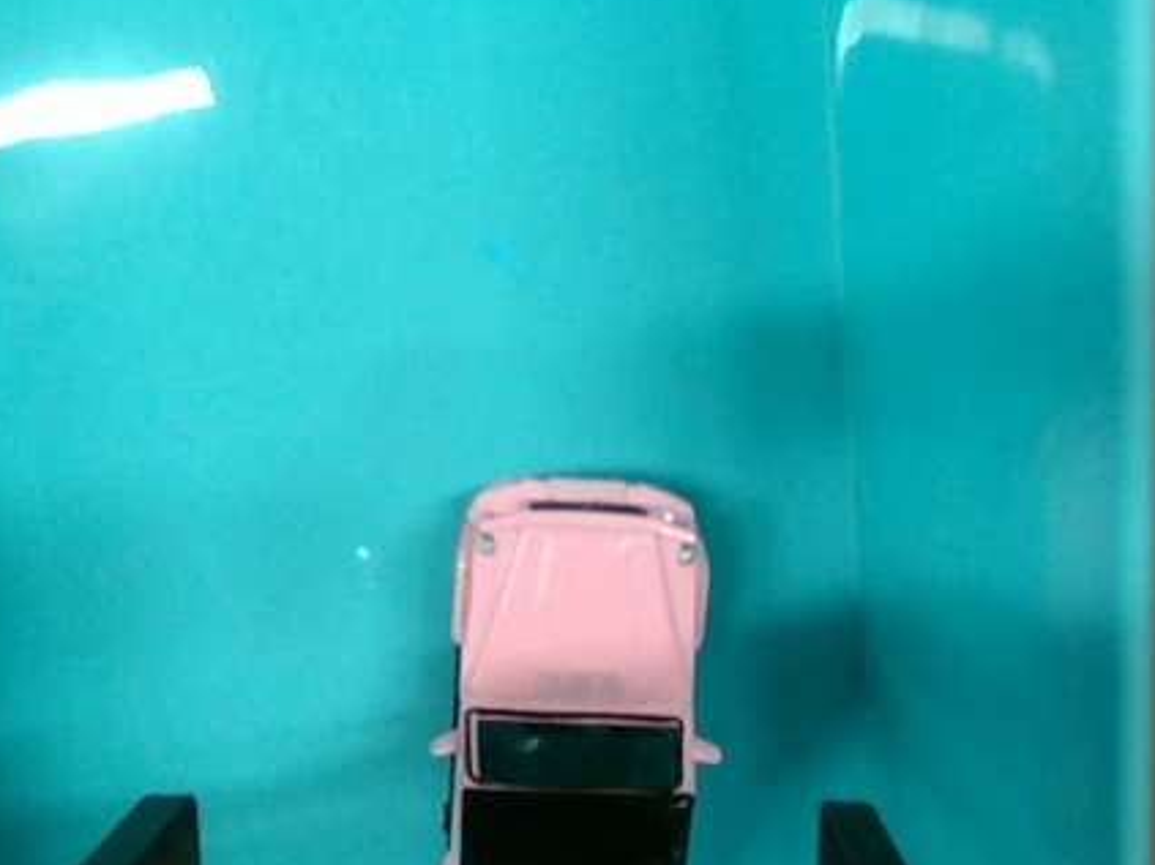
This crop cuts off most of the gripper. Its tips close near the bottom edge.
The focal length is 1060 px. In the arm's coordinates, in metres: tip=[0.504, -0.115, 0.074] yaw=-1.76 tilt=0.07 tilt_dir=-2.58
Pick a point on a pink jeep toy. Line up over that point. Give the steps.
Pink jeep toy: pixel (572, 743)
Going straight down, the gripper lands at: (519, 727)
Offset right in the image ≈ 0.010 m
Offset up in the image ≈ -0.004 m
Image right, in the arm's axes = (cos(yaw), sin(yaw)) = (cos(-1.76), sin(-1.76)) = (-0.188, -0.982)
Image up, in the arm's axes = (-sin(yaw), cos(yaw)) = (0.982, -0.188)
Move = offset right · image right + offset up · image up = 0.010 · (-0.188, -0.982) + (-0.004) · (0.982, -0.188) = (-0.006, -0.009) m
New position = tip + move = (0.504, -0.115) + (-0.006, -0.009) = (0.498, -0.124) m
Length of the move = √((-0.006)² + (-0.009)²) = 0.011 m
Lined up before moving (within 0.02 m)? 0.011 < 0.02, so yes
